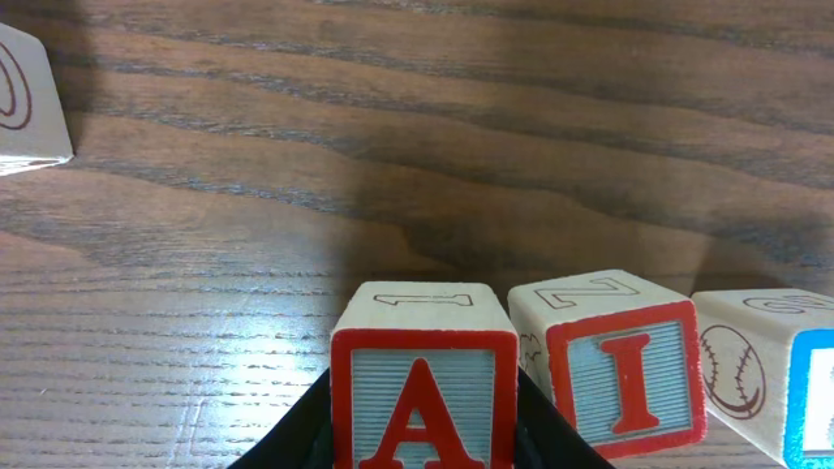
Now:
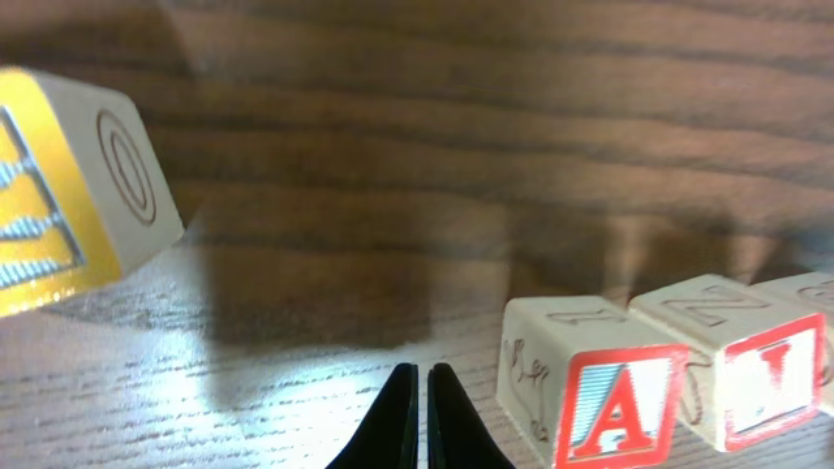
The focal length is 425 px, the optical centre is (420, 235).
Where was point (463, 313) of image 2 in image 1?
[328, 270]
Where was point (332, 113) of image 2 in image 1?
[208, 62]
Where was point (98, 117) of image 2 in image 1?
out of view
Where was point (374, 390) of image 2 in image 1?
[235, 336]
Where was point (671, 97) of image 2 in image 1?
[571, 63]
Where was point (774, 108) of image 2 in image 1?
[711, 84]
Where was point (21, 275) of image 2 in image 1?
out of view
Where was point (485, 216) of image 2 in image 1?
[353, 172]
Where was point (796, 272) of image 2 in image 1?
[768, 286]
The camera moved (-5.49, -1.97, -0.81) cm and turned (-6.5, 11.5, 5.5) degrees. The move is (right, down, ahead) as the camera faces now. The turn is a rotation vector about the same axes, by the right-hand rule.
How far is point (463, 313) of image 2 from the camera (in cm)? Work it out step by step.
In image 1: (328, 270)
Lens distortion: small
Without the rotation = (328, 270) rotated by (6.5, -11.5, -5.5) degrees = (236, 236)
Shift in x = 236 - 463 = -227 px
Pixels from centre = 236 - 420 = -184 px
Depth = (focal length × move right - pixels from centre × move ahead) / shift = (425 × (-5.49) - (-184) × (-0.81)) / (-227) = (-2333.25 - 149.04) / (-227) = -2482.29 / (-227) = 10.9 cm
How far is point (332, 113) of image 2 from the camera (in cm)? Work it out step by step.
In image 1: (208, 62)
Lens distortion: small
Without the rotation = (208, 62) rotated by (6.5, -11.5, -5.5) degrees = (48, 3)
Shift in x = 48 - 332 = -284 px
Pixels from centre = 48 - 420 = -372 px
Depth = (focal length × move right - pixels from centre × move ahead) / shift = (425 × (-5.49) - (-372) × (-0.81)) / (-284) = (-2333.25 - 301.32) / (-284) = -2634.57 / (-284) = 9.3 cm
